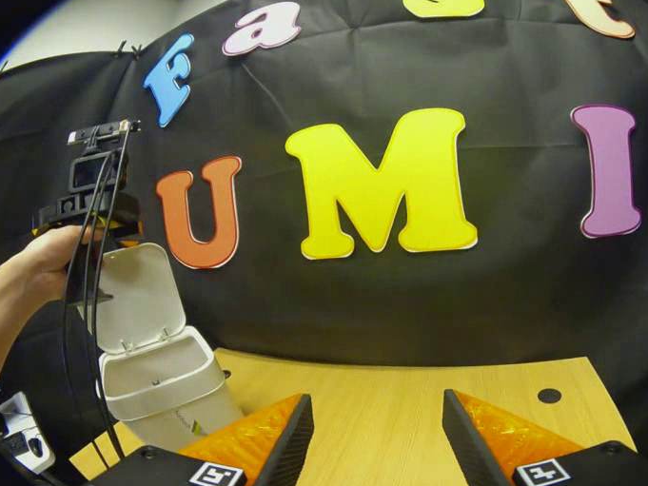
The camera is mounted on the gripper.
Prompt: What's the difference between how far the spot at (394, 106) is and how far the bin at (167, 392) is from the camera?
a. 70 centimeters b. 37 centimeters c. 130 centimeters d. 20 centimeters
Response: d

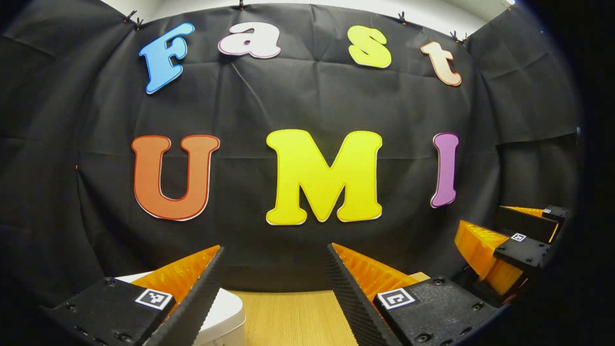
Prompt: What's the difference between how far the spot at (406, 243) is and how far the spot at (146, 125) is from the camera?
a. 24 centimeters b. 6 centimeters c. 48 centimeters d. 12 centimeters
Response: d

